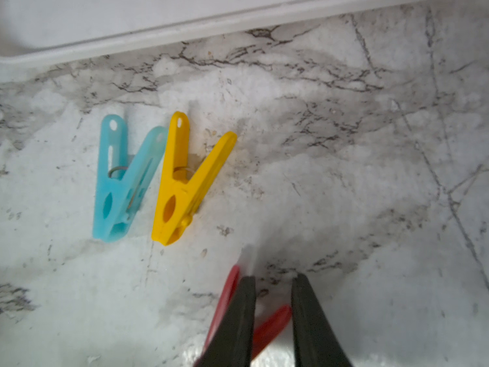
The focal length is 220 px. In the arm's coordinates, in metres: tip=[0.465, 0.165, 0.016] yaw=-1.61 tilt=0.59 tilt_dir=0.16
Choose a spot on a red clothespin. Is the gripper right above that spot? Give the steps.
Red clothespin: at (270, 324)
Going straight down, the gripper lands at: (275, 288)
Error right in the picture ≈ -0.001 m
Error up in the picture ≈ -0.013 m
Picture right, in the arm's axes = (cos(yaw), sin(yaw)) = (cos(-1.61), sin(-1.61)) = (-0.039, -0.999)
Picture up, in the arm's axes = (-sin(yaw), cos(yaw)) = (0.999, -0.039)
Move = error right · picture right + error up · picture up = -0.001 · (-0.039, -0.999) + (-0.013) · (0.999, -0.039) = (-0.013, 0.002) m
New position = tip + move = (0.465, 0.165) + (-0.013, 0.002) = (0.452, 0.167) m
Length of the move = √((-0.013)² + 0.002²) = 0.013 m
Lined up (within 0.02 m)? 0.013 < 0.02, so yes
